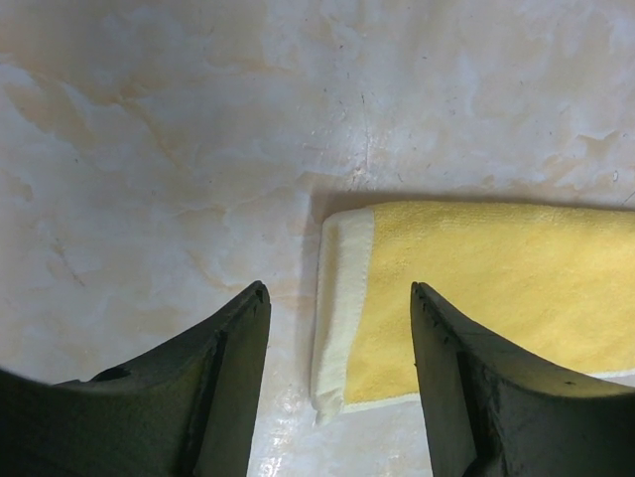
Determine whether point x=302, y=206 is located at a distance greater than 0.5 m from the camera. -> No.
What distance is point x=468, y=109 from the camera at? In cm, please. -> Approximately 19.5 cm.
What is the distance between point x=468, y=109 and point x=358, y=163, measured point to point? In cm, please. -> Approximately 5.8 cm.
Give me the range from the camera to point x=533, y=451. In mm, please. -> Approximately 56 mm.
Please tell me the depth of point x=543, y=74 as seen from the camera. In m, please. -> Approximately 0.198 m.
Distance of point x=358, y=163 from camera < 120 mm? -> No.
